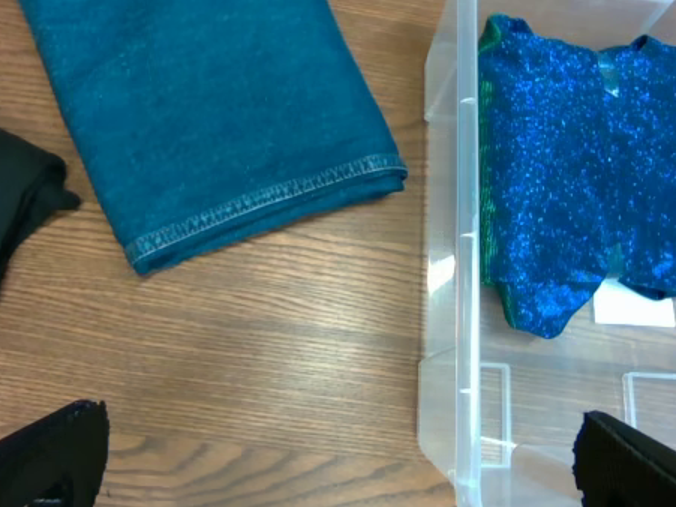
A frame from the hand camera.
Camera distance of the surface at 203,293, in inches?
14.4
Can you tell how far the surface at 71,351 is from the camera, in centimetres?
34.3
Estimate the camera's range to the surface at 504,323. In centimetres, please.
39.0
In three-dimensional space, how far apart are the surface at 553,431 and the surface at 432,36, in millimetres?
354
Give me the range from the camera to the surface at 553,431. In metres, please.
0.375
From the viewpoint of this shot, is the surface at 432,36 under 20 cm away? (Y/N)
N
